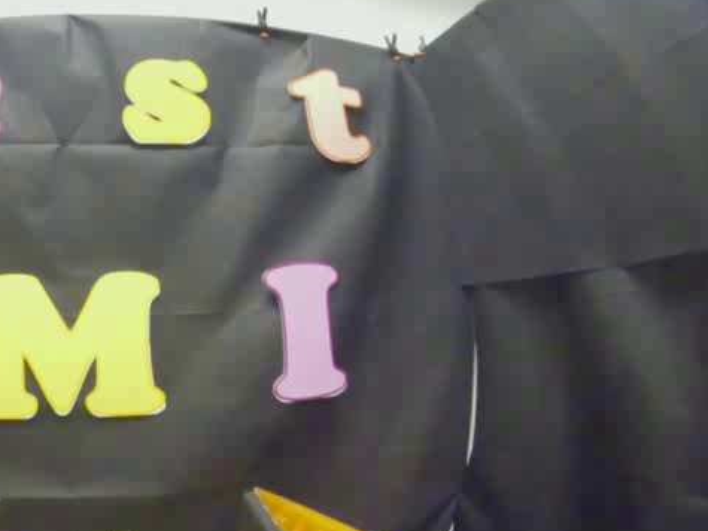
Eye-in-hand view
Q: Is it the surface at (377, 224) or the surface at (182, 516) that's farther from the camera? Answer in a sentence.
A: The surface at (377, 224) is further.
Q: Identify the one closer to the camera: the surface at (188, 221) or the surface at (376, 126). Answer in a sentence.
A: The surface at (188, 221) sits closer.
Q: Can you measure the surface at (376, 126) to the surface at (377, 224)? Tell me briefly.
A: Looks like 309 millimetres.
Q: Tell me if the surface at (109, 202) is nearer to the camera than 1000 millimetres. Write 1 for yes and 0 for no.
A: 1
